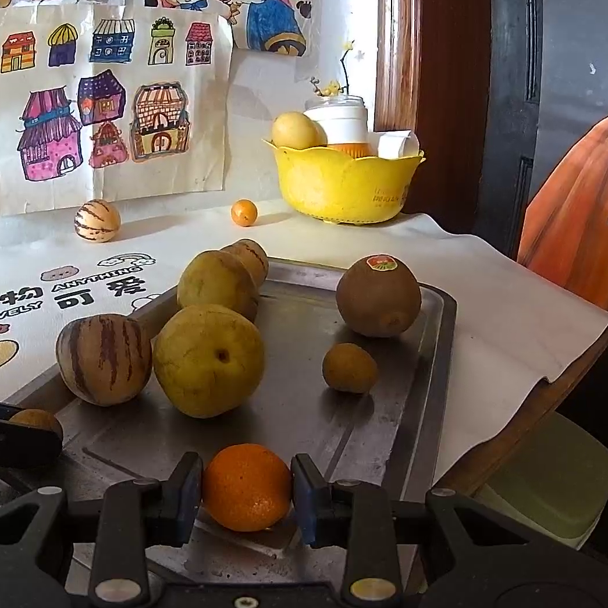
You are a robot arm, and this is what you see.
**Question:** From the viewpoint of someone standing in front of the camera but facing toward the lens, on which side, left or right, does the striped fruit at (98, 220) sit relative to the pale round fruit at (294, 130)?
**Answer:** right

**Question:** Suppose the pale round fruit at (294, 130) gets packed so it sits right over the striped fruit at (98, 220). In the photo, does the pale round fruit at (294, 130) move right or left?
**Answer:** left

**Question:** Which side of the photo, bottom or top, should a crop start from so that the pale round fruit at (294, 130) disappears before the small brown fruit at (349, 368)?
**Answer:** top

